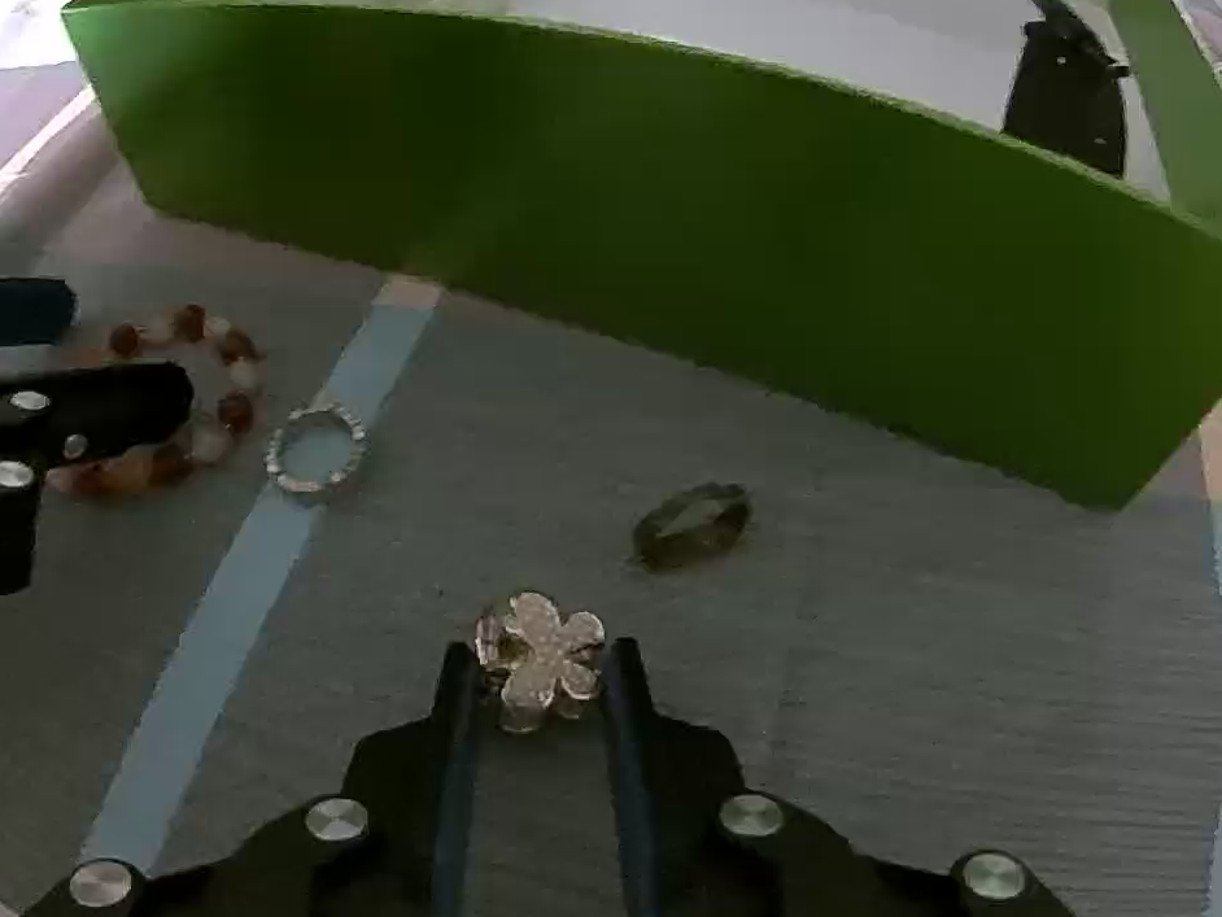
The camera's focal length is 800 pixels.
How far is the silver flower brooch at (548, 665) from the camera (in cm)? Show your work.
True span ≈ 2.3 cm
Edges: (522, 591), (568, 718)
Span in pixels = √((568 - 522)² + (718 - 591)²) = 135 px
Distance from the camera = focal length × true span / span in pixels = 800 × 2.3 / 135 = 13.6 cm
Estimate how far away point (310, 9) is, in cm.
13.0
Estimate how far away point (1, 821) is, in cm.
12.0
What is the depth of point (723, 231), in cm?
13.6
